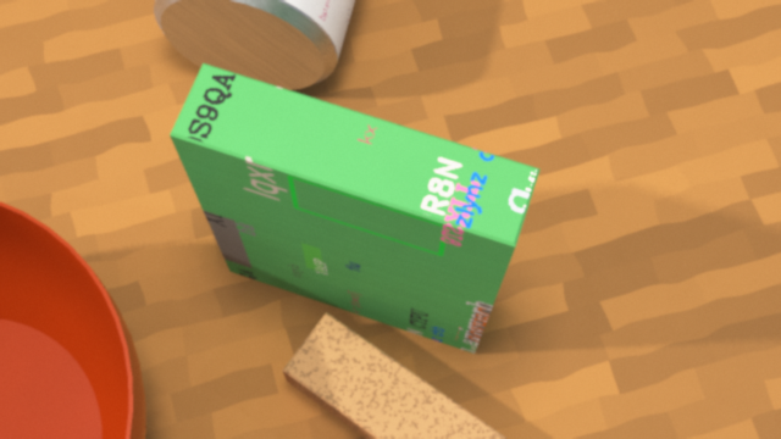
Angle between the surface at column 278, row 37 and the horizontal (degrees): 90
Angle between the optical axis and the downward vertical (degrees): 21
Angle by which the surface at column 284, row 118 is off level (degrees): 0
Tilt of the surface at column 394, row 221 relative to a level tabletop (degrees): 90
